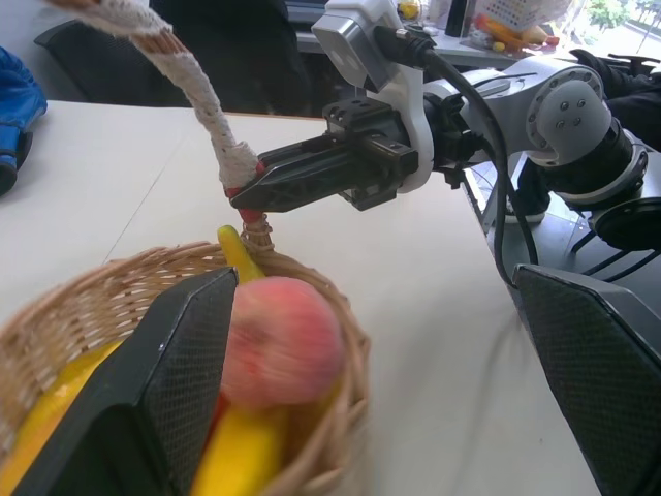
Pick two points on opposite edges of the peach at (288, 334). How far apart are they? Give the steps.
Actual span ~ 5.9 cm
Endpoints: (277, 404), (297, 279)
Apparent span = sqrt((297 - 277)**2 + (404 - 279)**2) = 127 px
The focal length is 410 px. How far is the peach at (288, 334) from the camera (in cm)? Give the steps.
Distance = focal length * actual span / apparent span = 410 * 5.9 / 127 = 19.0 cm
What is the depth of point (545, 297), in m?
0.089
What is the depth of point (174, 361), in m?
0.064
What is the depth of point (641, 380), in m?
0.061
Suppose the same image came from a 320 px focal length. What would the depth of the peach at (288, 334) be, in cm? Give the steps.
Distance = focal length * actual span / apparent span = 320 * 5.9 / 127 = 14.9 cm
